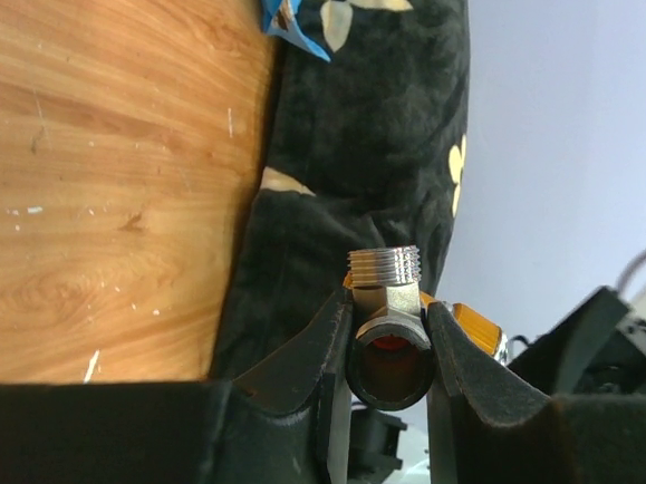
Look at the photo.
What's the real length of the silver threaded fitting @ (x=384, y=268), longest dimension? About 2.0 centimetres.
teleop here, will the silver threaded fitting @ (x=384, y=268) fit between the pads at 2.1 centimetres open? yes
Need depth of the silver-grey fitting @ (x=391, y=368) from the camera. The silver-grey fitting @ (x=391, y=368) sits about 12.3 centimetres away.
